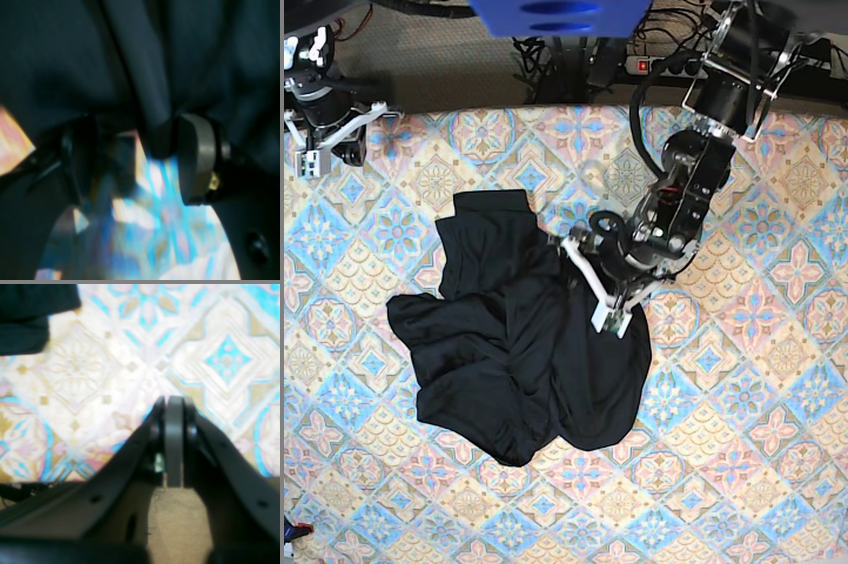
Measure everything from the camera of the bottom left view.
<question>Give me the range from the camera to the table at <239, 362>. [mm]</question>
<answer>154 mm</answer>
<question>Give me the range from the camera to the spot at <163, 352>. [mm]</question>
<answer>168 mm</answer>
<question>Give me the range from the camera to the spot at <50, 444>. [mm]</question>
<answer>188 mm</answer>
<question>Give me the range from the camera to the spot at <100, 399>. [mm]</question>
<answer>179 mm</answer>
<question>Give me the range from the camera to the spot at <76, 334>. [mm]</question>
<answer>185 mm</answer>
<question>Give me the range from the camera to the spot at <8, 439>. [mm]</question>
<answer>197 mm</answer>
